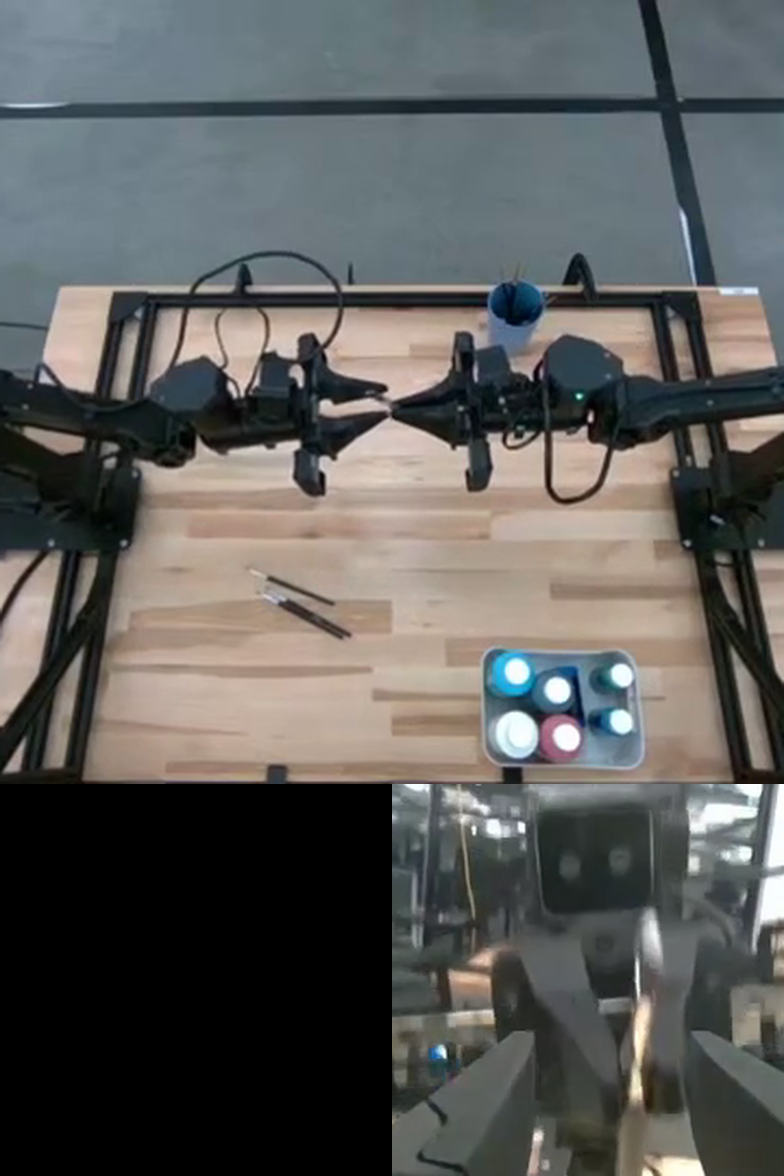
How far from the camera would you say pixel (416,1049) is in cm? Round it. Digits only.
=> 20
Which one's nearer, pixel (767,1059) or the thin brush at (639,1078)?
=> thin brush at (639,1078)
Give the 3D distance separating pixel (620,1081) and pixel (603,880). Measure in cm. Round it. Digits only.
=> 9
